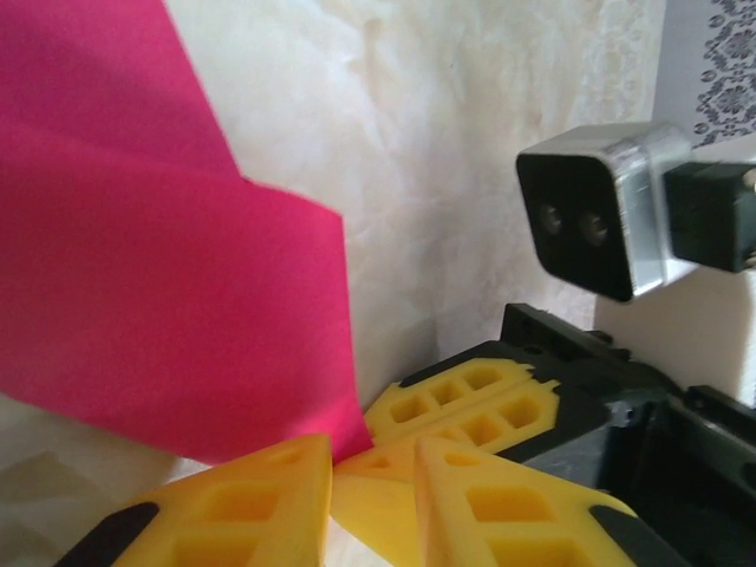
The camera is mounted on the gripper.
Prompt: What is the lateral distance, with direction, from the gripper tips to the sheet seen at (152, 272), in centimetres? Digits only. Count left as positive.
Response: 3.8

Prompt: From the gripper's perspective, how far above or below its aim is the sheet seen at (152, 272), in centimetres? Digits only. Use signs: + is up.
Response: 4.0

